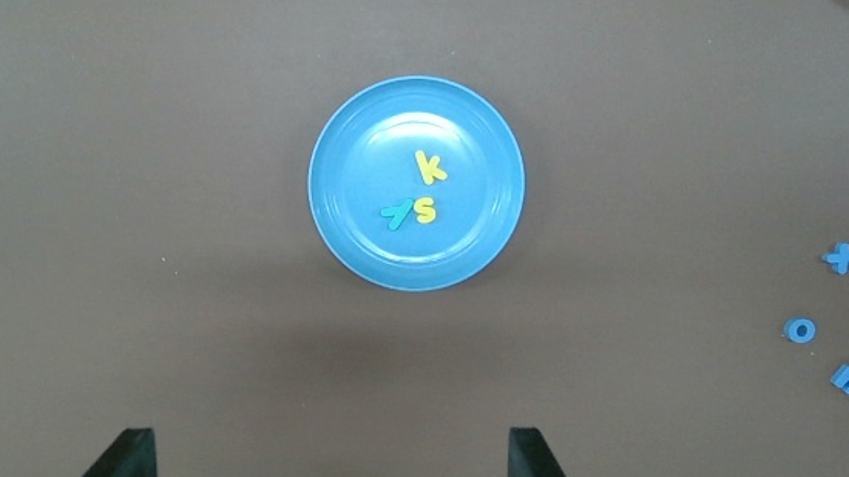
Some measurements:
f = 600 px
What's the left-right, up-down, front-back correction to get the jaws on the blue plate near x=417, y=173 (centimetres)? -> right by 5.2 centimetres, then up by 6.6 centimetres, then forward by 40.6 centimetres
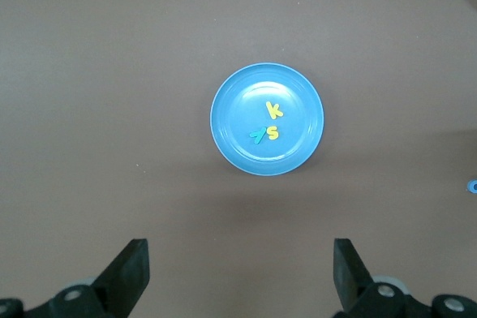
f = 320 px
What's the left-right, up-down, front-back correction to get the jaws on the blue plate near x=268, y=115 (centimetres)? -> right by 2.0 centimetres, then up by 4.7 centimetres, then forward by 40.5 centimetres
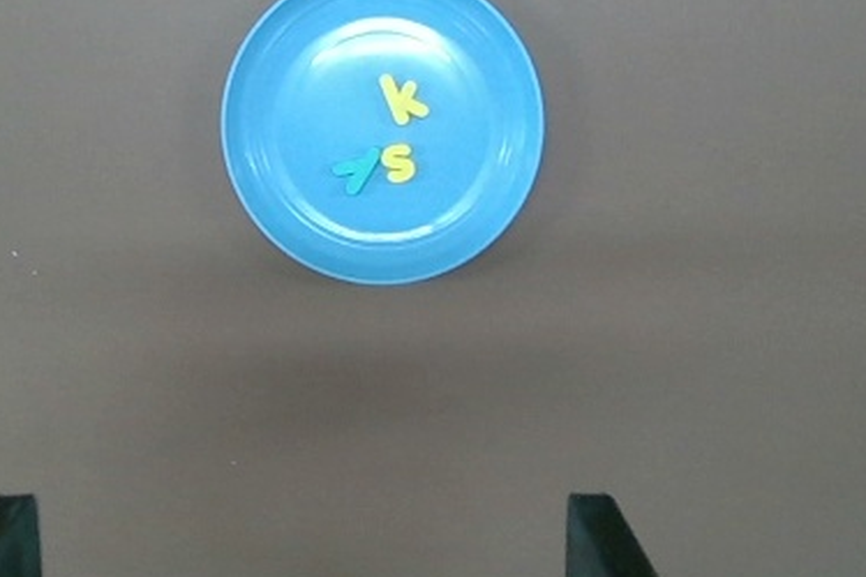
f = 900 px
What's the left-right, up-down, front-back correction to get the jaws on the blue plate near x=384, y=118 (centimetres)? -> right by 2.3 centimetres, then up by 6.3 centimetres, then forward by 40.8 centimetres
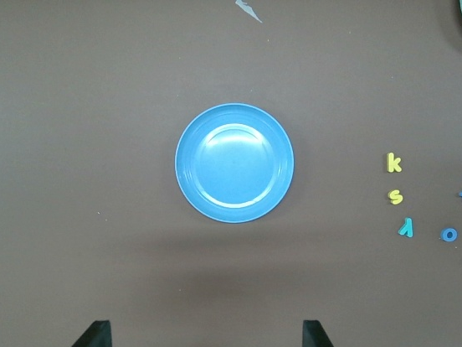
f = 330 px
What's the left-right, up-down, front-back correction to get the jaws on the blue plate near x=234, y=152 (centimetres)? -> right by 2.0 centimetres, then up by 11.6 centimetres, then forward by 40.1 centimetres
